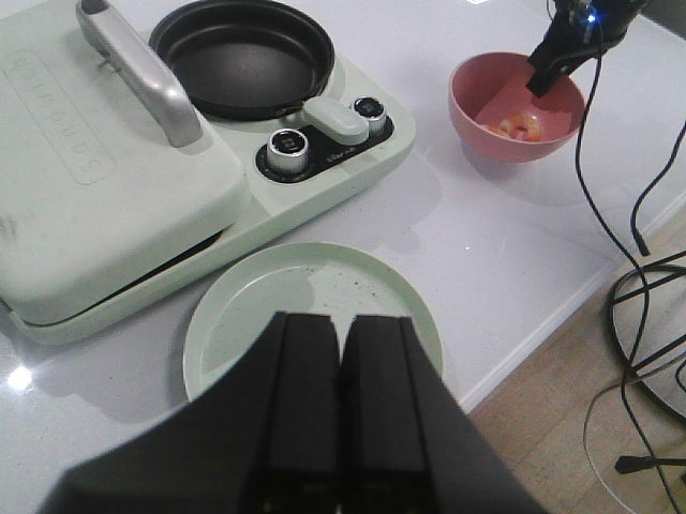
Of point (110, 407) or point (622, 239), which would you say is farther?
point (622, 239)

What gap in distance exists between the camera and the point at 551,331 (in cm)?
43.6

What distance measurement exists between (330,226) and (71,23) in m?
0.266

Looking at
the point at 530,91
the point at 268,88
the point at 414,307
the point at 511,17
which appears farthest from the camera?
the point at 511,17

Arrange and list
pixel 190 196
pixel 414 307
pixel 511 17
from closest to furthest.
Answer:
pixel 190 196 → pixel 414 307 → pixel 511 17

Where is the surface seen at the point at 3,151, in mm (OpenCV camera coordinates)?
(-222, -53, 346)

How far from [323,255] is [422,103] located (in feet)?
0.826

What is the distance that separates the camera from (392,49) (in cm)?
65.2

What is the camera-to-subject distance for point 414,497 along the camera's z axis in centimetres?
7.0

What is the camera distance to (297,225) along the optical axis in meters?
0.433

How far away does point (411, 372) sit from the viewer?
9.3 cm

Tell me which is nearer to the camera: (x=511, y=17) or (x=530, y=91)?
(x=530, y=91)

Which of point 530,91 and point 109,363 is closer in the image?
point 109,363

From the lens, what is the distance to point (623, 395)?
1.285 m

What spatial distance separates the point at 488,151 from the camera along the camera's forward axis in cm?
51.7

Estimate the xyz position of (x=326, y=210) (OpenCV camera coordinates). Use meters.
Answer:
(-0.016, -0.021, 0.483)

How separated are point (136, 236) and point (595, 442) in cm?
122.3

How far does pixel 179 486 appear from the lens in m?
0.062

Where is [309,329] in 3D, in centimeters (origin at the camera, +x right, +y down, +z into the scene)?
(-0.7, 2.0, 10.8)

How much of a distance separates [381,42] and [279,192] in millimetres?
336

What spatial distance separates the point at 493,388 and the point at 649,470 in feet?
3.449

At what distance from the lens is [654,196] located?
544mm
